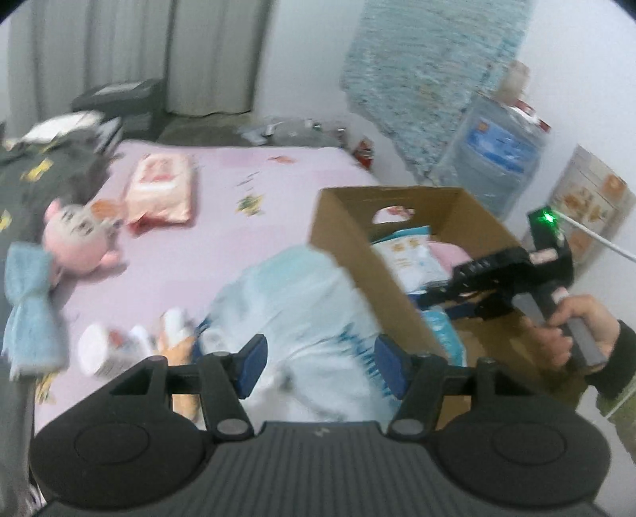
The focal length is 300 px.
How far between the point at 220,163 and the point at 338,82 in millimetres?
1670

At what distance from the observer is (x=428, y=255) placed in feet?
1.372

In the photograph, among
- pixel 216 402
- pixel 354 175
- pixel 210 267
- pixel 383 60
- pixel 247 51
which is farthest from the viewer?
pixel 247 51

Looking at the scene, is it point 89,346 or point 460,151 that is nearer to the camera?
point 89,346

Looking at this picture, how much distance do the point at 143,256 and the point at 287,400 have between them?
0.965 feet

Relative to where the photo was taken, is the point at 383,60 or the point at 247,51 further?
the point at 247,51

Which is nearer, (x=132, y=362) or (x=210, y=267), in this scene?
(x=132, y=362)

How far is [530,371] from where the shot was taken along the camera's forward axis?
32.9cm

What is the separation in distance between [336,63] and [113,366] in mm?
2125

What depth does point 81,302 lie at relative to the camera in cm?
27.3

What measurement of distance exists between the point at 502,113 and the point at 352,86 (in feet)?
4.382

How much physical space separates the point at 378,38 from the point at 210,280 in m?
1.756

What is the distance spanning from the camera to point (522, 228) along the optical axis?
32.41 inches

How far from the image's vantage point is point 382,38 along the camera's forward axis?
131.6 centimetres

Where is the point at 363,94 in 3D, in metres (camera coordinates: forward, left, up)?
(1.587, -0.258, 1.074)

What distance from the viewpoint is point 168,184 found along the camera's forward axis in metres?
0.401

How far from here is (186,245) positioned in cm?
39.3

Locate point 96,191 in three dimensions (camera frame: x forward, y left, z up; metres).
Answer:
(0.403, 0.398, 0.138)

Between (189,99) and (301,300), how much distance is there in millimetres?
2325

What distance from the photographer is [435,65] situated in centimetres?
105.1

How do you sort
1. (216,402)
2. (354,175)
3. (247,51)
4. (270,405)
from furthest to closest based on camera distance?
1. (247,51)
2. (354,175)
3. (270,405)
4. (216,402)

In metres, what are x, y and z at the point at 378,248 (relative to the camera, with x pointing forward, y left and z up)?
(0.437, -0.086, 0.030)

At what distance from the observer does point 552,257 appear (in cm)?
22.5
